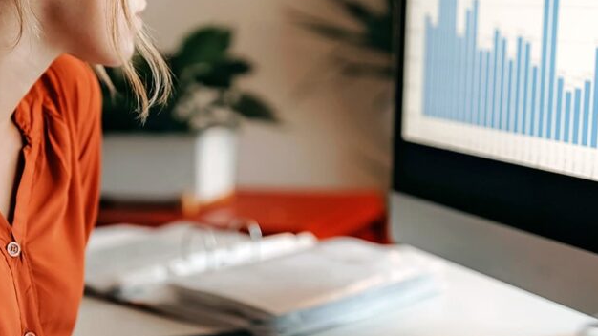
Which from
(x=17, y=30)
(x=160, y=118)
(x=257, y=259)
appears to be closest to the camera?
(x=17, y=30)

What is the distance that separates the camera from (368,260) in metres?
1.37

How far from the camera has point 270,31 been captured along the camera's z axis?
2595 millimetres

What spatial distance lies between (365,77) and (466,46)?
57.1 inches

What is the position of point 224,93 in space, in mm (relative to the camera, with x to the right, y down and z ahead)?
(-156, -155, 2113)

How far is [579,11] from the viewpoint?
992mm

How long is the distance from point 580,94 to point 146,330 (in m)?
0.55

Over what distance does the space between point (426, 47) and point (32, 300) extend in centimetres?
56

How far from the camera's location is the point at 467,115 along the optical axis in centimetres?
116

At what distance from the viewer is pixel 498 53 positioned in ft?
3.61

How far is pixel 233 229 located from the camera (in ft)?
5.95

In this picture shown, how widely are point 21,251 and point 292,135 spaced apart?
176cm

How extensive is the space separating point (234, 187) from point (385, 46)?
491 millimetres

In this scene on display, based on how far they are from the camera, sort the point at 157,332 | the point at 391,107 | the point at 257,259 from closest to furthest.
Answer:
the point at 157,332 → the point at 257,259 → the point at 391,107

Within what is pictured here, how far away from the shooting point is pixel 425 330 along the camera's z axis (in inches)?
47.0

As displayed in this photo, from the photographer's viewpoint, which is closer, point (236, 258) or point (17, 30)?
point (17, 30)

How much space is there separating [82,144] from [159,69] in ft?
0.46

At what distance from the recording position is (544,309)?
50.2 inches

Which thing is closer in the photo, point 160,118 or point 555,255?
point 555,255

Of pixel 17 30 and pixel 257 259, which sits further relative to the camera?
pixel 257 259

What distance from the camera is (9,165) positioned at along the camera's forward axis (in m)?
0.98

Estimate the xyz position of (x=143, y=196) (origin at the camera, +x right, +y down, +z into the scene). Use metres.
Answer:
(-0.32, 0.06, 2.07)

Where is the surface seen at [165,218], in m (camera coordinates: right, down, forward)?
(-0.26, 0.10, 2.02)
